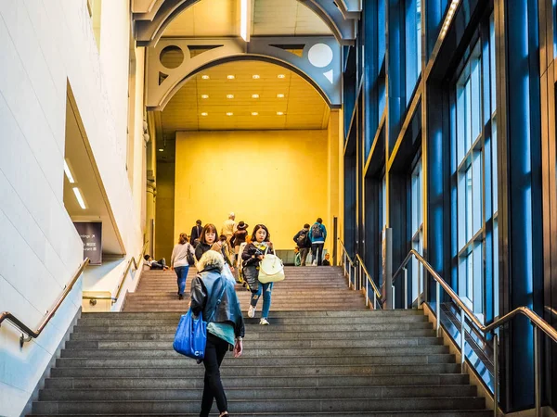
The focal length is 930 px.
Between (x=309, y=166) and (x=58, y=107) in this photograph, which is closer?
(x=58, y=107)

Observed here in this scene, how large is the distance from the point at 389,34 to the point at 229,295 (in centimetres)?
1018

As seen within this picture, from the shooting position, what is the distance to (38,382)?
8.89 m

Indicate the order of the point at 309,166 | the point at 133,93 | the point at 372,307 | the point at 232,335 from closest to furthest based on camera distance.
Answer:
the point at 232,335 → the point at 372,307 → the point at 133,93 → the point at 309,166

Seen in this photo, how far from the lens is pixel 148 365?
9836 millimetres

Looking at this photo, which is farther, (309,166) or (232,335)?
(309,166)

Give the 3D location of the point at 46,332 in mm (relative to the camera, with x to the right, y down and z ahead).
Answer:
(-2380, 1273, 9523)

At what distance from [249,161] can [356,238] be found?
43.5ft

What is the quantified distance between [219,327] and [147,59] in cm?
2005

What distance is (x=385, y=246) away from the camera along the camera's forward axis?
14711mm

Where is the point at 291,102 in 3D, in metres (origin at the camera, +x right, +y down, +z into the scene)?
(0.49, -3.86, 33.69)

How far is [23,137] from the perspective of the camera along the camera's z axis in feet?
27.0

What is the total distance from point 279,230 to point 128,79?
15.4 metres

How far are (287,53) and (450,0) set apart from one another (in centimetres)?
1508

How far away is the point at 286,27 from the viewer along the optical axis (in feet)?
87.5

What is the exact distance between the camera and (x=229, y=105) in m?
33.9

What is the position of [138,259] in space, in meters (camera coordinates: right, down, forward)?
(-3.46, 1.25, 22.94)

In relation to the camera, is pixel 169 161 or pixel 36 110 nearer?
pixel 36 110

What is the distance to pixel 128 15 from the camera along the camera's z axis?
21.0 metres

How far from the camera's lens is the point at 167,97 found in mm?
26938

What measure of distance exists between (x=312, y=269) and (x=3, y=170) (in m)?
15.1

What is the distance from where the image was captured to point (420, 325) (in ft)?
38.0

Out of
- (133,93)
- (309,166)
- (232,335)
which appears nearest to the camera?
(232,335)
